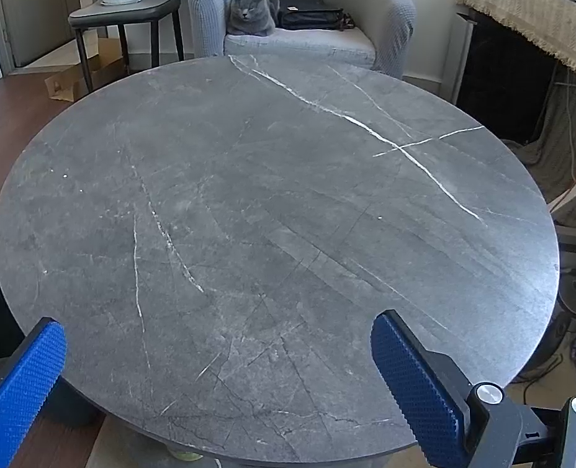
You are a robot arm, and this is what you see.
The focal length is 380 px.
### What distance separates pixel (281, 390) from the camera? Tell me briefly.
The camera is separated from pixel (281, 390) by 16.6 cm.

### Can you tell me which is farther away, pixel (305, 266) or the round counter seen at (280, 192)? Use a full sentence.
When pixel (305, 266) and the round counter seen at (280, 192) are compared by camera distance, the farther is the round counter seen at (280, 192).

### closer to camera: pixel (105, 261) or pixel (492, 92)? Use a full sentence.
In the comparison between pixel (105, 261) and pixel (492, 92), the closer to the camera is pixel (105, 261).

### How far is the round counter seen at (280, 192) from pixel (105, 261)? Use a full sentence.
Pixel (105, 261) lies at a distance from the round counter seen at (280, 192) of about 12.9 cm.

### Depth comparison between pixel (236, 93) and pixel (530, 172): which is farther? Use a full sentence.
Of the pair pixel (236, 93) and pixel (530, 172), the one farther out is pixel (530, 172).

